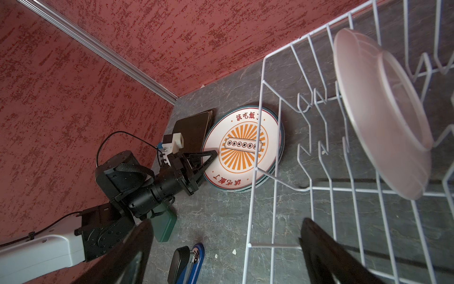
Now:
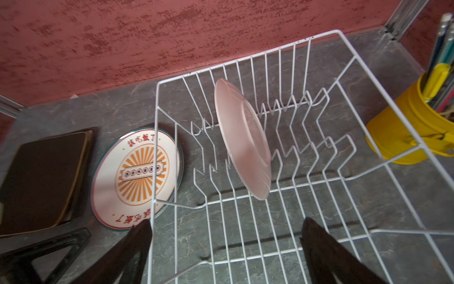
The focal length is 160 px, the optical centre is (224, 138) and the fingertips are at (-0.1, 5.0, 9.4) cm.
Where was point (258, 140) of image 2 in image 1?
[407, 112]
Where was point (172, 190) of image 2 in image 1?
[272, 163]
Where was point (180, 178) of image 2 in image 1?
[282, 155]
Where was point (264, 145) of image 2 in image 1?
[419, 122]
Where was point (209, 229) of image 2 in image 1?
[313, 217]
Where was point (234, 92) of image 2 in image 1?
[366, 45]
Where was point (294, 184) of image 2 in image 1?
out of view
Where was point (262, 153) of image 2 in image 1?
[414, 131]
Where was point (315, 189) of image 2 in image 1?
out of view
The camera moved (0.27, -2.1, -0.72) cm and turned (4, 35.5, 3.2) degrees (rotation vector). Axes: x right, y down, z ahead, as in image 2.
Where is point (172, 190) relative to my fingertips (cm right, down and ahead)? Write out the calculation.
In image 1: (272, 163)
Lens distortion: small, but non-square pixels can throw off triangulation
Depth ≈ 30.6 cm
Right of the camera ≈ -9.9 cm
Down from the camera ≈ 9.5 cm
From the fingertips = (right, down, depth) - fingertips = (-9.9, 9.5, 30.6) - (-0.1, 5.0, 9.4) = (-9.8, 4.5, 21.2) cm
Between the fingers? no
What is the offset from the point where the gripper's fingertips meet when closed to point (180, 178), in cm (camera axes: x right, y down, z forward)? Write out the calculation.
In image 1: (282, 155)
Lens distortion: small, but non-square pixels can throw off triangulation
Depth ≈ 30.9 cm
Right of the camera ≈ -8.4 cm
Down from the camera ≈ 7.3 cm
From the fingertips = (right, down, depth) - fingertips = (-8.4, 7.3, 30.9) - (-0.1, 5.0, 9.4) = (-8.3, 2.3, 21.5) cm
Between the fingers? no
